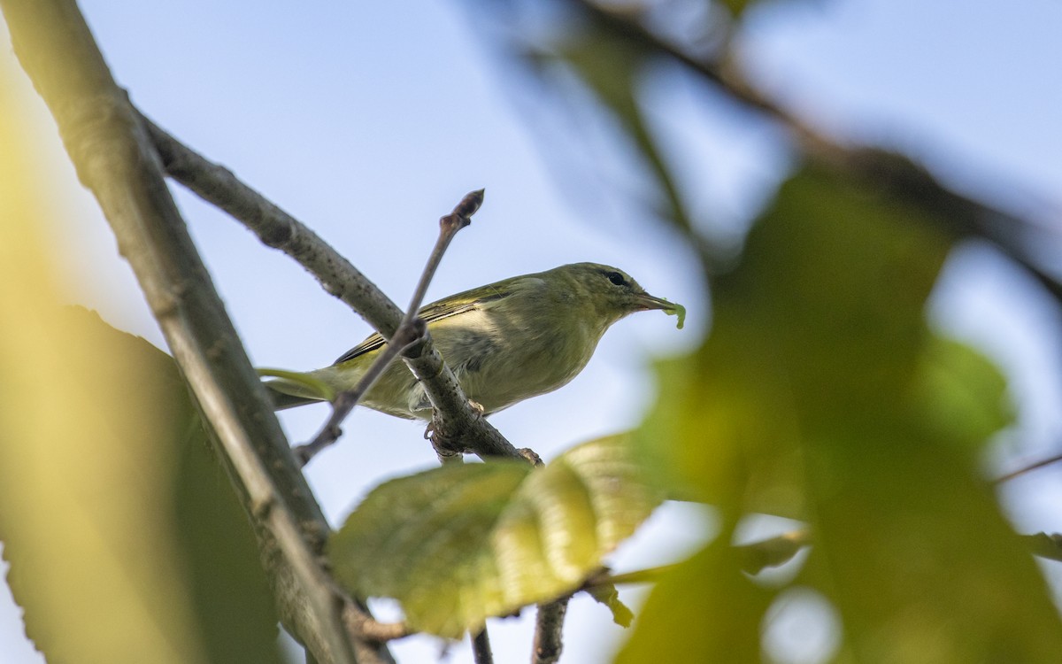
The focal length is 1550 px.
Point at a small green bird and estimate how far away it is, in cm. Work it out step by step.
Location: (495, 339)
Edge pixels: (278, 405), (676, 304)
Size in the image = √((676 - 278)² + (405 - 304)²) = 411 px
Actual size ≈ 11.0 cm
Depth = focal length · actual size / size in the image = 1550 · 11.0 / 411 = 41.5 cm
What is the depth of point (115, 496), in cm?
19.1
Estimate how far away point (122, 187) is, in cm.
19.2
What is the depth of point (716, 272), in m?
0.167
